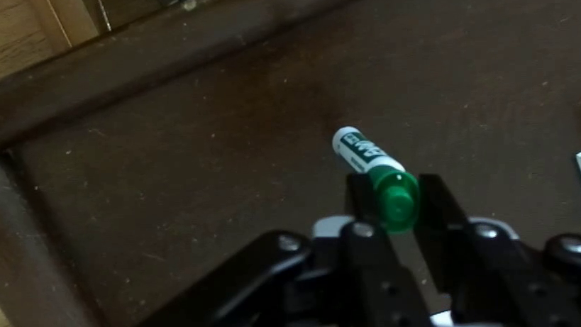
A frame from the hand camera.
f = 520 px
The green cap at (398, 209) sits 16.0 centimeters from the camera.
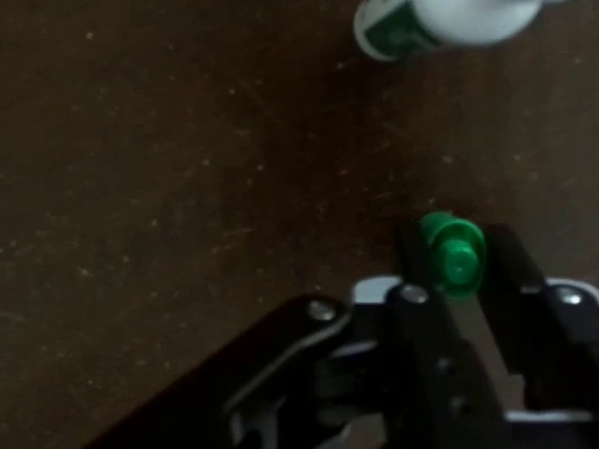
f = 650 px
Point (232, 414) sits 9.5 centimeters from the camera.
